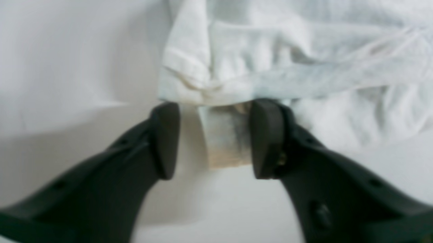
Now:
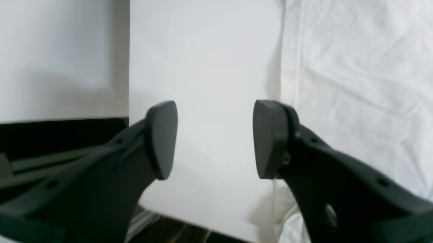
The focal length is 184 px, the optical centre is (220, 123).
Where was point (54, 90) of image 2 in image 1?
out of view
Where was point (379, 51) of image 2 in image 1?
out of view
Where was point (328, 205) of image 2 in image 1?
on the gripper
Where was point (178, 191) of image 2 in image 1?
out of view
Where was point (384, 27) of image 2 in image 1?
out of view
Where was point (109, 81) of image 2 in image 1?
out of view
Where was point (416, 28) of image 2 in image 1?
out of view
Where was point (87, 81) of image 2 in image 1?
out of view
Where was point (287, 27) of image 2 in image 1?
out of view
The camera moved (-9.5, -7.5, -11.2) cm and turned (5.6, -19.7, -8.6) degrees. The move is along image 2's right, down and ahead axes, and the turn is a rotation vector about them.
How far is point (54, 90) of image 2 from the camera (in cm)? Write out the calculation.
In image 1: out of view, so can't triangulate
Depth ≈ 38.2 cm
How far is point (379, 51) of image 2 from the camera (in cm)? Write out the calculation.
In image 1: out of view, so can't triangulate
Depth ≈ 19.2 cm
